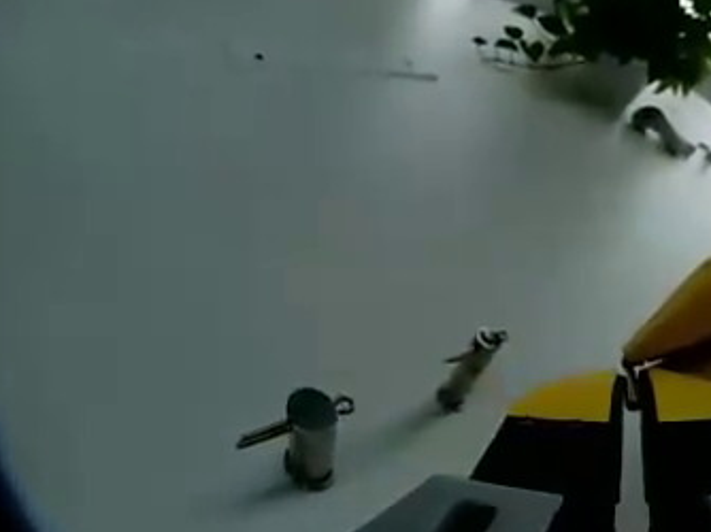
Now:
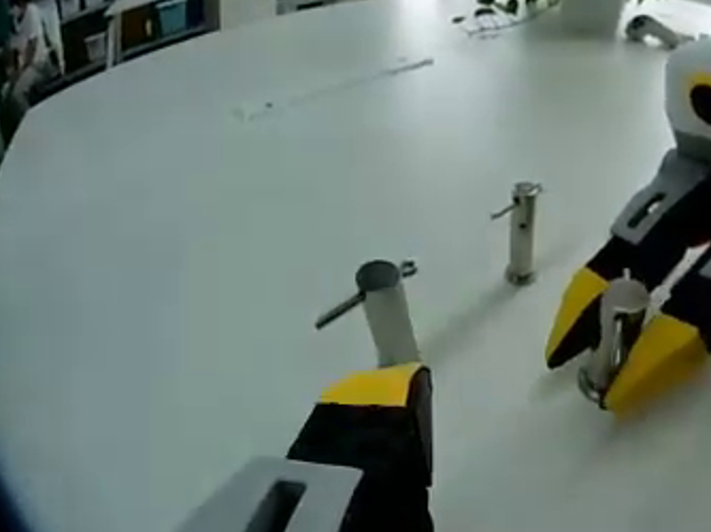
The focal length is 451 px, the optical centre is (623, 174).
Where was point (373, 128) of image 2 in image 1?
[350, 140]
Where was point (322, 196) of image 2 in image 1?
[272, 208]
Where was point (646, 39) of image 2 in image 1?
[647, 131]
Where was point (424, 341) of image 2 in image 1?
[337, 439]
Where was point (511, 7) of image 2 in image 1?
[535, 51]
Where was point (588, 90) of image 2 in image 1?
[577, 178]
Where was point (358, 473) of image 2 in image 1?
on the gripper
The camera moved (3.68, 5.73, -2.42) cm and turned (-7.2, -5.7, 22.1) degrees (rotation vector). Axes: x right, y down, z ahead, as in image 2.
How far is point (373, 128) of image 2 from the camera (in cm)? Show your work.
Match in image 1: (350, 140)
Lens distortion: too large to triangulate
Depth ≈ 39.0 cm
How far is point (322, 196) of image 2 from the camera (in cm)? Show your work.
Match in image 1: (272, 208)
Lens distortion: too large to triangulate
Depth ≈ 28.5 cm
